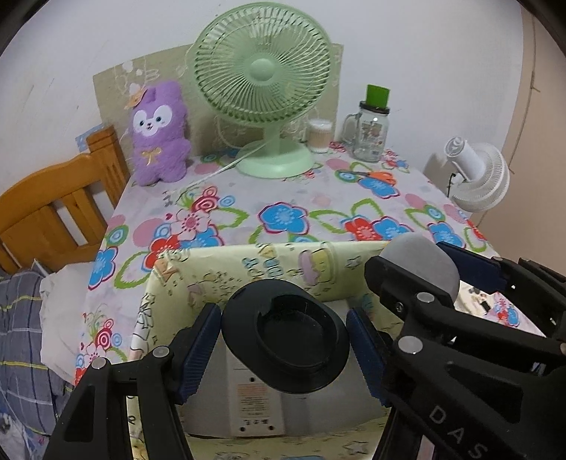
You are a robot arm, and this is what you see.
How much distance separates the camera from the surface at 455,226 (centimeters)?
35.3 cm

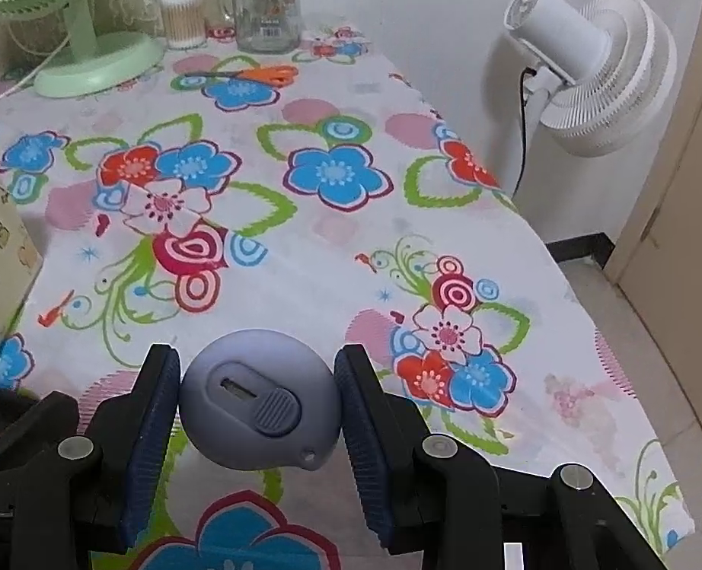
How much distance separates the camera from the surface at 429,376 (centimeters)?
23.8 cm

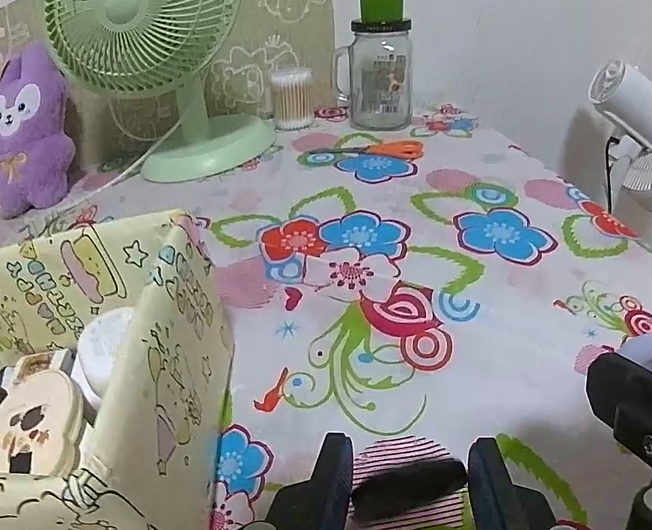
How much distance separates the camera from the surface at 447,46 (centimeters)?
65.4 cm

